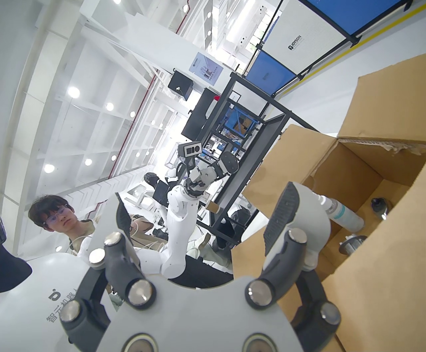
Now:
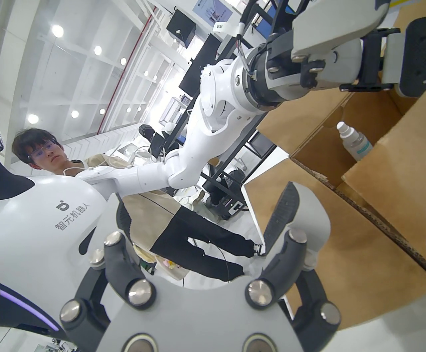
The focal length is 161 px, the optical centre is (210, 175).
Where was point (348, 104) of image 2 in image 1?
[318, 172]
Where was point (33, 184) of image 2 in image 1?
[31, 271]
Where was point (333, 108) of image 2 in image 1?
[305, 177]
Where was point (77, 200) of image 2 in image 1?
[68, 285]
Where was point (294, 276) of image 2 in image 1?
on the gripper
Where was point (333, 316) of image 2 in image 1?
on the gripper
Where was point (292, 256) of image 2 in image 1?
on the gripper
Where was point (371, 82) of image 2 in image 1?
moved
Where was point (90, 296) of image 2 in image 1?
on the gripper
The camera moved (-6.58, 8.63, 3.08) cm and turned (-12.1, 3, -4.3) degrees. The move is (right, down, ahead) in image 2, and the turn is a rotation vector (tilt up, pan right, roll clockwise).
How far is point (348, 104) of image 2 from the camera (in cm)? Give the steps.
Match in image 1: (318, 172)
Lens distortion: too large to triangulate
Estimated depth ≈ 30.7 cm
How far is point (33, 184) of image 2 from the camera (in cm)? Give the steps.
Match in image 1: (31, 271)
Lens distortion: too large to triangulate
Estimated depth ≈ 28.5 cm
